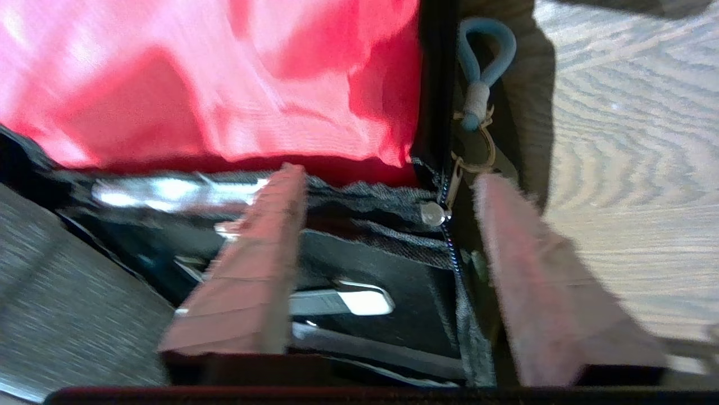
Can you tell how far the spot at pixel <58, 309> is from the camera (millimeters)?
552 millimeters

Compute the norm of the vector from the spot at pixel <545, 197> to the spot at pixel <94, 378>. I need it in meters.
0.710 meters

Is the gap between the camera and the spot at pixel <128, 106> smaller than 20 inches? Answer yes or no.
yes

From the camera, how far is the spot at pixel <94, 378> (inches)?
22.9 inches

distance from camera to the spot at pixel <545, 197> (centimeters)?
29.9 centimeters

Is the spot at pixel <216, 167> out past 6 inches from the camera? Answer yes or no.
yes

